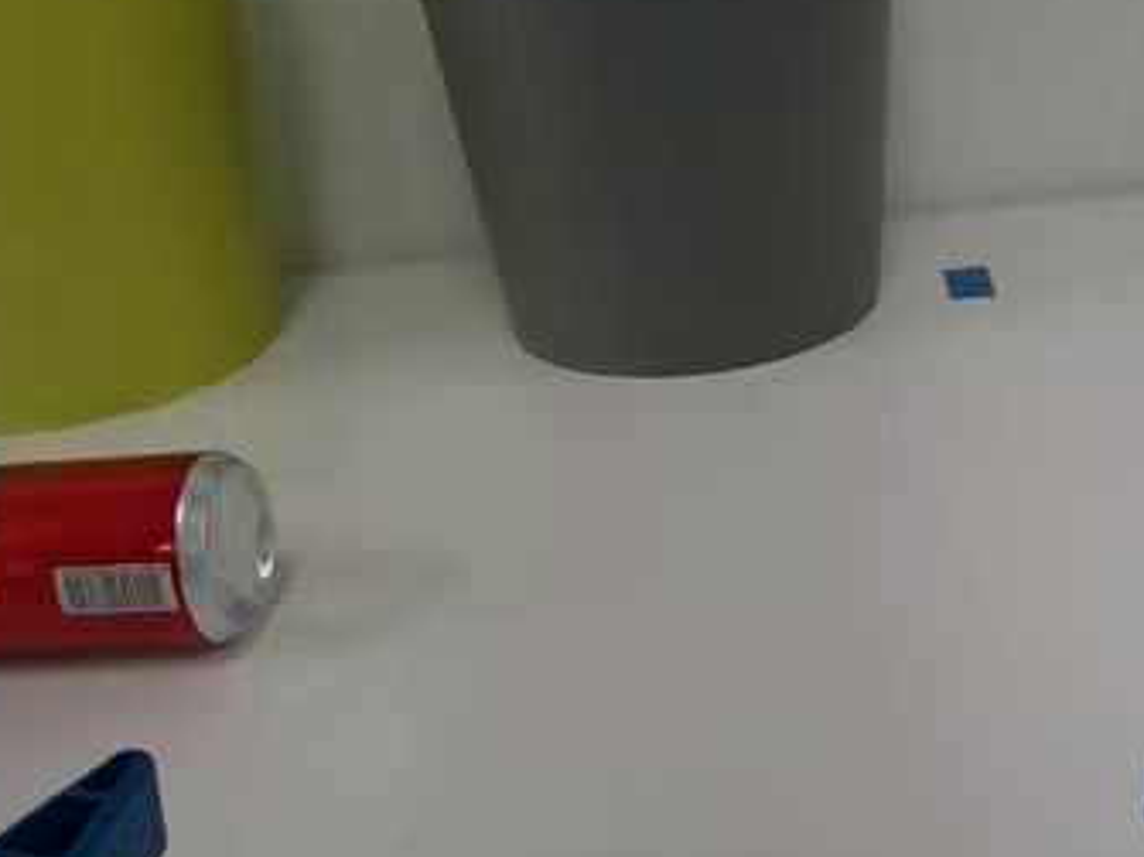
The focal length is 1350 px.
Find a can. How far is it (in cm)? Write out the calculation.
Pixel: (56, 561)
Edge pixels: (56, 461), (64, 656)
Size in pixels = √((64 − 56)² + (656 − 461)²) = 195 px
Real size ≈ 5.2 cm
Distance = focal length × real size ÷ size in pixels = 1350 × 5.2 ÷ 195 = 36.0 cm
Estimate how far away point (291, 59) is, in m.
0.647
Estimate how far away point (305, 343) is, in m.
0.591
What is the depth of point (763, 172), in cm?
47.6
